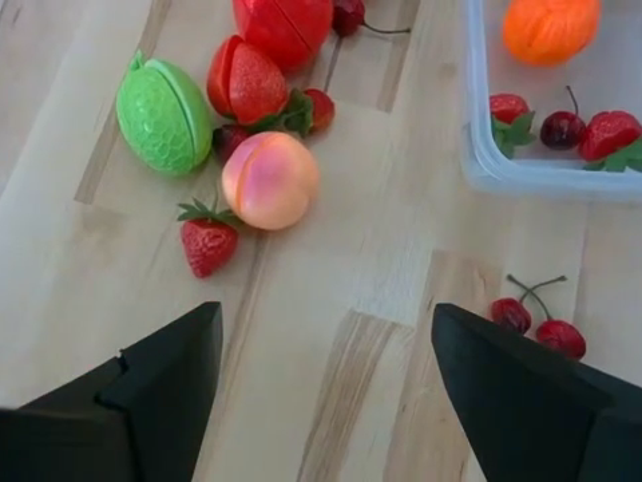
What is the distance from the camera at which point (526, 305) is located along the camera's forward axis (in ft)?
0.86

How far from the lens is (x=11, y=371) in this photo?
0.23 meters

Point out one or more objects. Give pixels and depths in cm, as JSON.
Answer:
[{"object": "strawberry", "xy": [209, 247], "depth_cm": 23.7}]

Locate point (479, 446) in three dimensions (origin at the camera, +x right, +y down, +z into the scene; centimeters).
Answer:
(3.2, 4.1, 8.8)

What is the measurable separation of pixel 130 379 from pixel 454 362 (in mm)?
67

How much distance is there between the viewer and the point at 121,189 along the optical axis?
0.854 feet

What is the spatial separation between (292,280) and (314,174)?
0.06m

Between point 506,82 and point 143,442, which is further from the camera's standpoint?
point 506,82

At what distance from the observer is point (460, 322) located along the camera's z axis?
0.09 meters

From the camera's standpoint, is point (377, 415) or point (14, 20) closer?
point (377, 415)

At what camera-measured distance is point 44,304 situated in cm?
24.1

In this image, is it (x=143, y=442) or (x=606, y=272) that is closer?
(x=143, y=442)

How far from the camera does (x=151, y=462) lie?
64 millimetres

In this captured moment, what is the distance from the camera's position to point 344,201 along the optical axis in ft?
0.88

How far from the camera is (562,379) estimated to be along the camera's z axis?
0.07 m

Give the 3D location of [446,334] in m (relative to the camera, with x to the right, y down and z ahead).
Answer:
(0.028, 0.021, 0.101)

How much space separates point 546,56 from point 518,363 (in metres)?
0.26

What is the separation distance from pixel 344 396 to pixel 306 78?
200 millimetres
